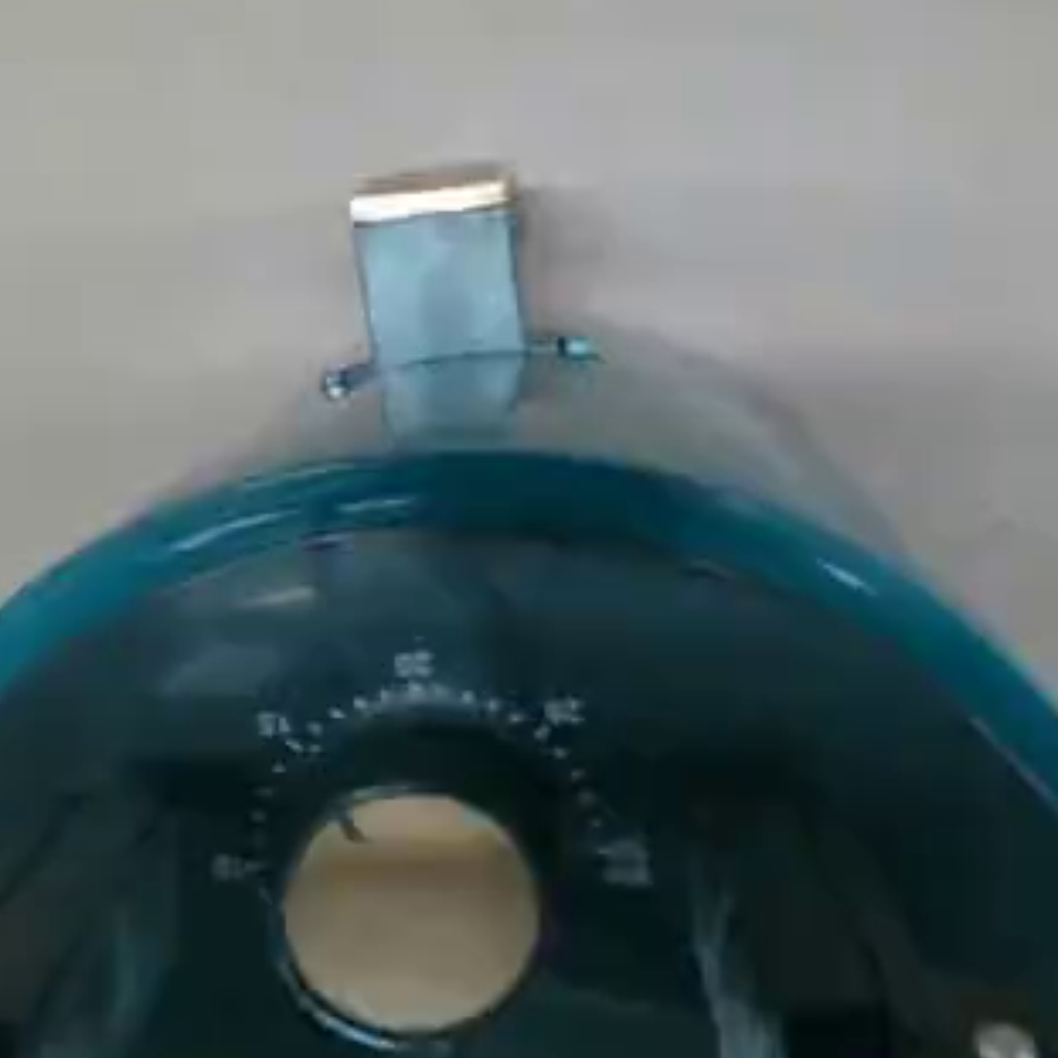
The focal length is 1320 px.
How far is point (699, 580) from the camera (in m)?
0.167
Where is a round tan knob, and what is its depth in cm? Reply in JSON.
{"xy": [406, 910], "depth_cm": 15.3}
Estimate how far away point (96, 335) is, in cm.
43.5
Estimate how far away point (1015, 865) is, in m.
0.170
